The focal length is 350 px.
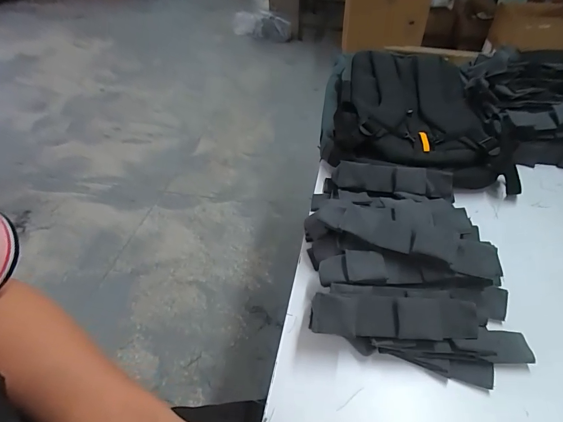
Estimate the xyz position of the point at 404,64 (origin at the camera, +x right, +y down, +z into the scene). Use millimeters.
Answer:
(313, -373, 870)

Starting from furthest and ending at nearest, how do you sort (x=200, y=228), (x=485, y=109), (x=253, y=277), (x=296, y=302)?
(x=200, y=228) → (x=253, y=277) → (x=485, y=109) → (x=296, y=302)

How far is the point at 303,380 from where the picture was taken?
0.408m

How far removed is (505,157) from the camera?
1.975ft

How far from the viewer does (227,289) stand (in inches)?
57.05

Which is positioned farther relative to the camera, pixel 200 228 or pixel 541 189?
pixel 200 228

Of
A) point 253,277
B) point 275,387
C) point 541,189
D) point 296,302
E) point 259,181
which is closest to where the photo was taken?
point 275,387

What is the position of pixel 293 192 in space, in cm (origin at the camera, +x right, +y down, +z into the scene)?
(6.8, -9.6, 185.9)

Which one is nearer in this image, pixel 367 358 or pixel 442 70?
pixel 367 358

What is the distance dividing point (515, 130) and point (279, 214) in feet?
4.008

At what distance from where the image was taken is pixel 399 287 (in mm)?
433

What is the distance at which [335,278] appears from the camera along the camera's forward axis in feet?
1.443

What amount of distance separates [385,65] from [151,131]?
2.181 m

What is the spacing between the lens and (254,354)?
1.237 m

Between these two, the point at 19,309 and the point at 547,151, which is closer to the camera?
the point at 19,309

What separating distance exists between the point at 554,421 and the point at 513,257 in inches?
9.49

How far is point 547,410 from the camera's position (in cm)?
37.4

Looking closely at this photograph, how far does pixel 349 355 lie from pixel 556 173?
1.939 ft

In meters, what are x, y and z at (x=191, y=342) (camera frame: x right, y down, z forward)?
(-0.320, 0.475, 1.303)

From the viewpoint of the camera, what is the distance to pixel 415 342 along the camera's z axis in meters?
0.396

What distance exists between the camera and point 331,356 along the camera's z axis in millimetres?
425

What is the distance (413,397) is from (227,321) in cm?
102.2

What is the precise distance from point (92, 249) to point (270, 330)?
3.208 feet
